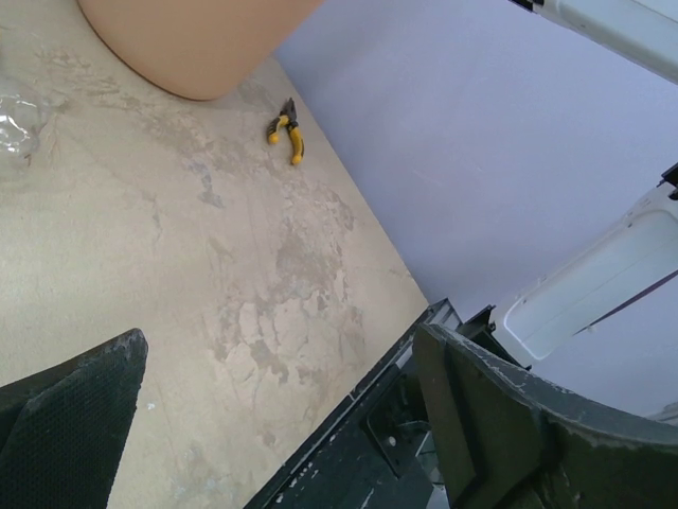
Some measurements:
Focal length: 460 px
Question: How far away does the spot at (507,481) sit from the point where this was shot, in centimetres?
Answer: 8.7

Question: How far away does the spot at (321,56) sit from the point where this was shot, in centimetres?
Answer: 81.8

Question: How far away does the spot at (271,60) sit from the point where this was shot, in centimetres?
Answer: 76.4

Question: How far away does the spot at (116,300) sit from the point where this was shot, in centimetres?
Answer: 32.4

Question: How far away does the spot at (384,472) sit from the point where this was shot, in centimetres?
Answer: 44.9

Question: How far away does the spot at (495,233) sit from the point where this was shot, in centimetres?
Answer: 74.7

